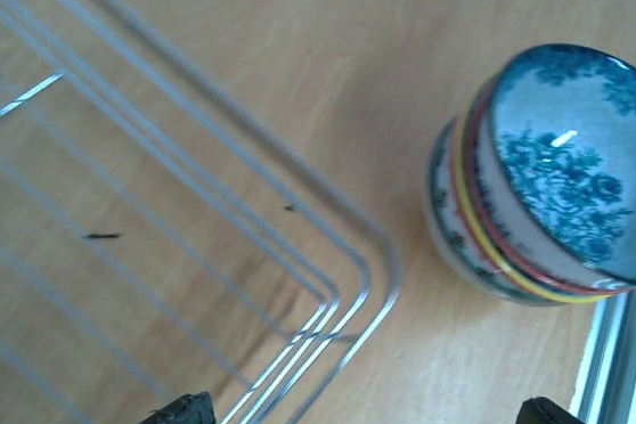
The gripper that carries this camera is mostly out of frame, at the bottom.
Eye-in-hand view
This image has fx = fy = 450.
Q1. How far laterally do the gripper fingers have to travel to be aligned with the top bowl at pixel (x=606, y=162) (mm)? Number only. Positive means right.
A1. 126

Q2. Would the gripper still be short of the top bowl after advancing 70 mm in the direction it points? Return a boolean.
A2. true

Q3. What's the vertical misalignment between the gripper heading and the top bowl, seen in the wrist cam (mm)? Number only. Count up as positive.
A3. 18

